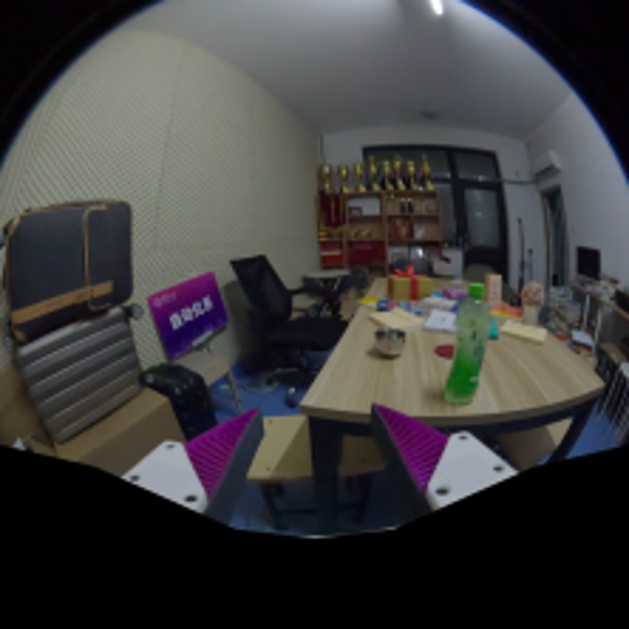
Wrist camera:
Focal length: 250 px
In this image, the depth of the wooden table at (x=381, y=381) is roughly 0.48 metres.
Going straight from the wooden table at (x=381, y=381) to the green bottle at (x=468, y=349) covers 0.20 metres.
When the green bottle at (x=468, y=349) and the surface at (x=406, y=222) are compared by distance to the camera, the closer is the green bottle at (x=468, y=349).
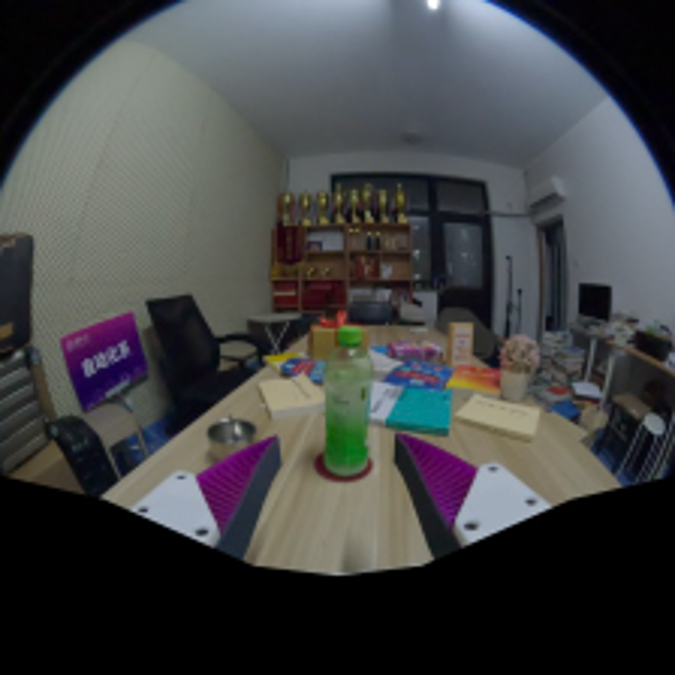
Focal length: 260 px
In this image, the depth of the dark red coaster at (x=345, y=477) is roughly 0.34 metres.
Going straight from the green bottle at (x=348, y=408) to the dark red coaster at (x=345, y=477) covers 0.12 metres.
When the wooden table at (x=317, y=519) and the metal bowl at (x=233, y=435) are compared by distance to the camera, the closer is the wooden table.
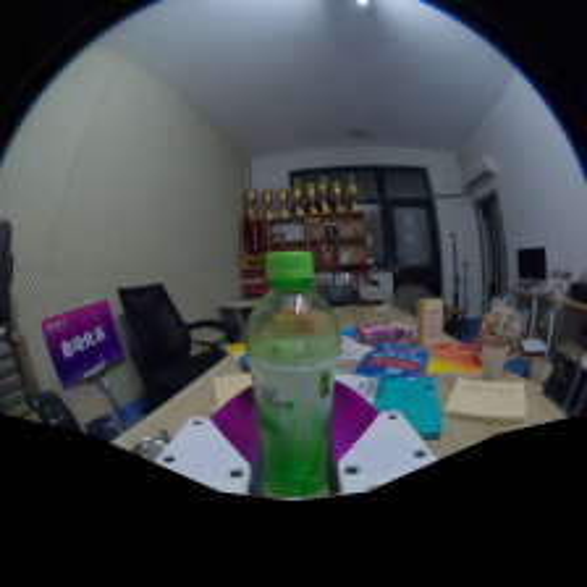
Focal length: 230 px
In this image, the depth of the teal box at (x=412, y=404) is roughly 0.30 metres.
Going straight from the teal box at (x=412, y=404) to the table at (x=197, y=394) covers 0.42 metres.
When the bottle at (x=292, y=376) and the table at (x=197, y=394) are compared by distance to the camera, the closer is the bottle.
